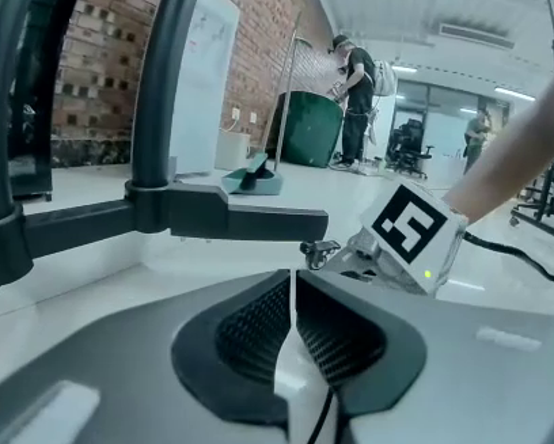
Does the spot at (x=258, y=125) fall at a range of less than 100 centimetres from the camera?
No
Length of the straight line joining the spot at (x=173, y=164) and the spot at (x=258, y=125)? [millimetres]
1467 millimetres
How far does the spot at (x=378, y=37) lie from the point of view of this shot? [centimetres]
276.0 centimetres
